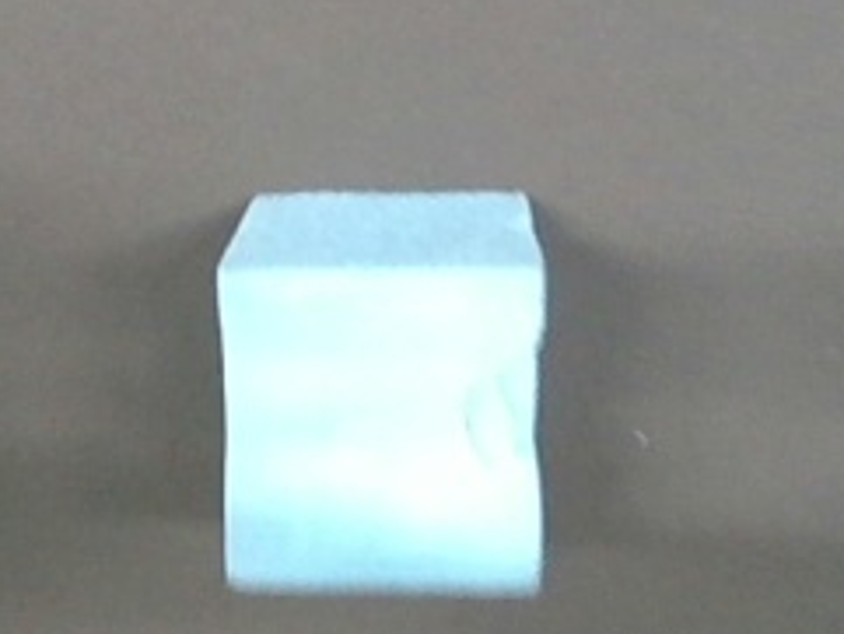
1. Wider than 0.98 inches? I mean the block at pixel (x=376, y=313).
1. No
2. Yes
2
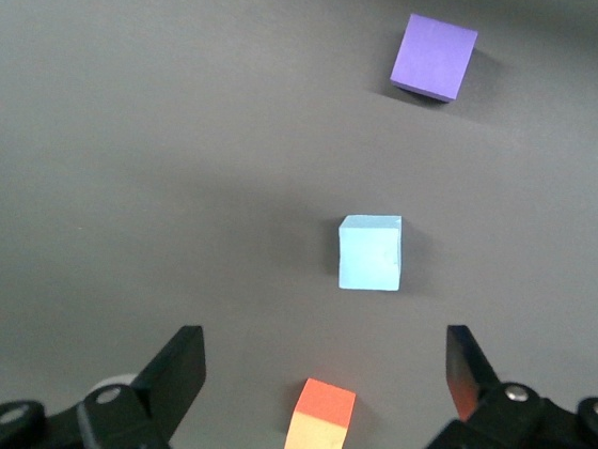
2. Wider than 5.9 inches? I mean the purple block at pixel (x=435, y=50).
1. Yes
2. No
2
